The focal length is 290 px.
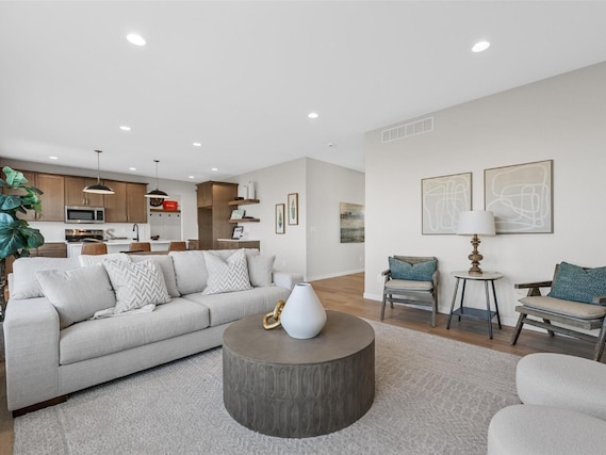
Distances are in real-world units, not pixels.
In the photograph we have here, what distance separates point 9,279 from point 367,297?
4.17 meters

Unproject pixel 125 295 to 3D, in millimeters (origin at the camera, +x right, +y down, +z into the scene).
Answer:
(-1471, 566, 2506)

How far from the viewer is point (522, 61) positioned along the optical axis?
2709mm

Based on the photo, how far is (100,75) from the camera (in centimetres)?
303

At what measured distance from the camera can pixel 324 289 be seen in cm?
558

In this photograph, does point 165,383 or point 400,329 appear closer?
point 165,383

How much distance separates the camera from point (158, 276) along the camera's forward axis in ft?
9.02

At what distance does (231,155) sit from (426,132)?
3828 mm

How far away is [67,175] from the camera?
7030mm

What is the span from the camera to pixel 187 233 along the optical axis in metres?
9.07

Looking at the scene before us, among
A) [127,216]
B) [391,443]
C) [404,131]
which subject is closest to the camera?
[391,443]

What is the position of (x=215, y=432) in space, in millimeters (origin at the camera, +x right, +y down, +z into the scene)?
(-483, 1139, 1660)

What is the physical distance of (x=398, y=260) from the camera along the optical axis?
3.95m

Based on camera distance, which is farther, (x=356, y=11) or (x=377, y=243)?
(x=377, y=243)

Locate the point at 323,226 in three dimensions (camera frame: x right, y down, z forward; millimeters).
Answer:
(471, -23, 6666)

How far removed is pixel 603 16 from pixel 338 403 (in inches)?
131

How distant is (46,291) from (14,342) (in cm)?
48

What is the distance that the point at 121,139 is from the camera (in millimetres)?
5114

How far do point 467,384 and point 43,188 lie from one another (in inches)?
335

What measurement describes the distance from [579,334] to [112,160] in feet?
26.3

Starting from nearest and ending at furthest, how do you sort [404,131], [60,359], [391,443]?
[391,443] → [60,359] → [404,131]

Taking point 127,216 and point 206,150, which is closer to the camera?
point 206,150

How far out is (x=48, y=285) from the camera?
2.23 metres
